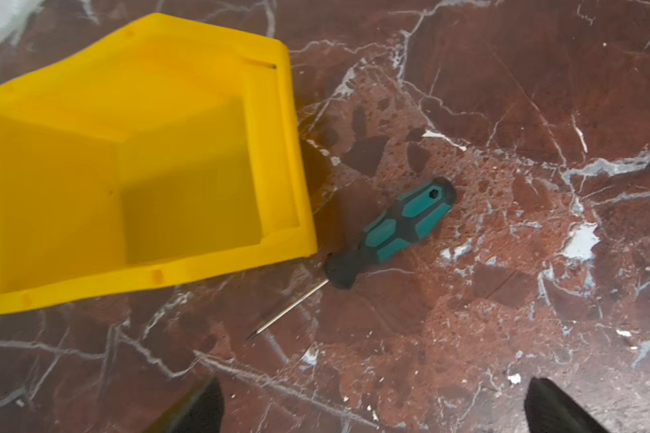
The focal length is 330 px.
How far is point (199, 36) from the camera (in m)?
0.171
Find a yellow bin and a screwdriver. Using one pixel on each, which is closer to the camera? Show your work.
Yellow bin: pixel (143, 184), depth ≈ 25.4 cm
Screwdriver: pixel (413, 215), depth ≈ 17.8 cm
Comparison: 17.8 < 25.4
Closer: screwdriver
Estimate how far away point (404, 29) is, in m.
0.209
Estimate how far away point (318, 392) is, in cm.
21.7
